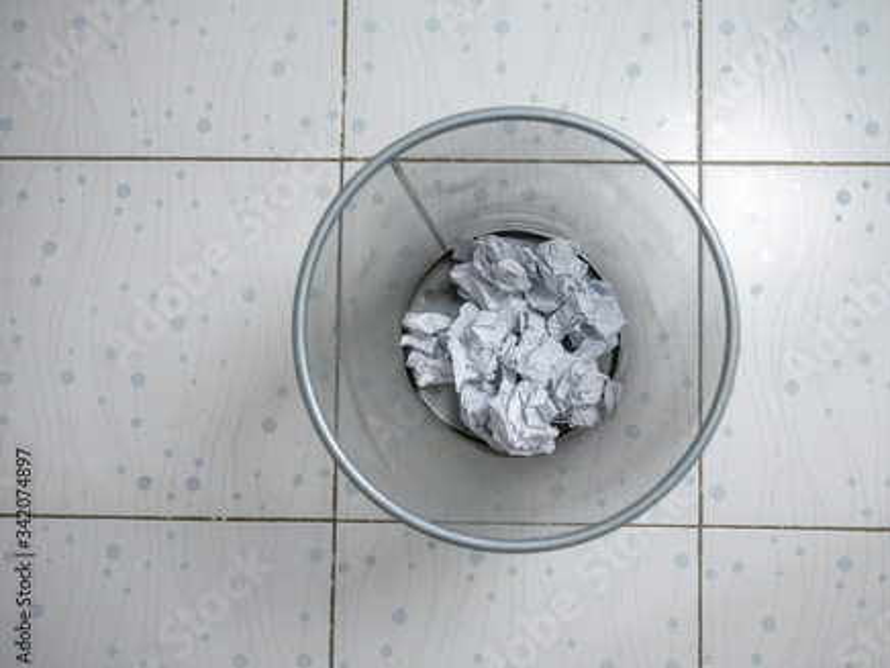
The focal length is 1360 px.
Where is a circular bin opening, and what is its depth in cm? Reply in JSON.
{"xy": [405, 268], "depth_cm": 88.4}
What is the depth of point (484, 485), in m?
0.866
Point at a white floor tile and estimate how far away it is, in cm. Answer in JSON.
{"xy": [515, 607], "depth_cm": 104.3}
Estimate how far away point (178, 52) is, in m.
1.059
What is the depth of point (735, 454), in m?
1.042
